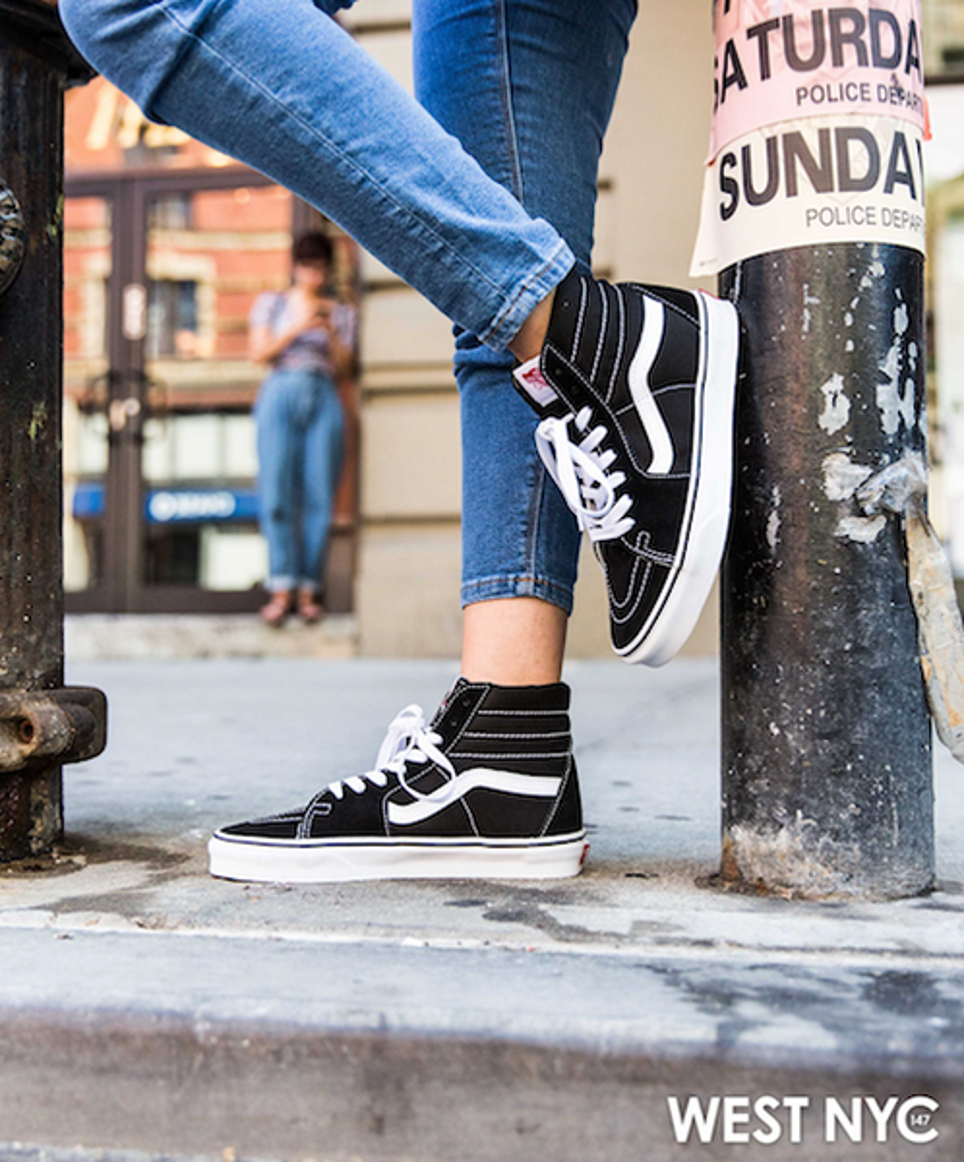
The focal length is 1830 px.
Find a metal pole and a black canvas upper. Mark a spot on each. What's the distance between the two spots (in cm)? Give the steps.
Metal pole: at (825, 581), depth ≈ 127.6 cm
Black canvas upper: at (467, 748), depth ≈ 138.4 cm
Offset in the image plane ≈ 28.1 cm
Depth offset = 138.4 − 127.6 = 10.8 cm
Straight-line distance = √(offset in the image plane² + depth offset²) = √(28.1² + 10.8²) = 30.1 cm
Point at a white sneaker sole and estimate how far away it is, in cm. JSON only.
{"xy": [393, 860], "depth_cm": 137.2}
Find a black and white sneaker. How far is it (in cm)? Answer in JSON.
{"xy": [643, 446], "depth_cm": 127.6}
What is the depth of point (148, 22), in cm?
125.6
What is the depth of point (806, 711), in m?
1.28
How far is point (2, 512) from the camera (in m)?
1.42
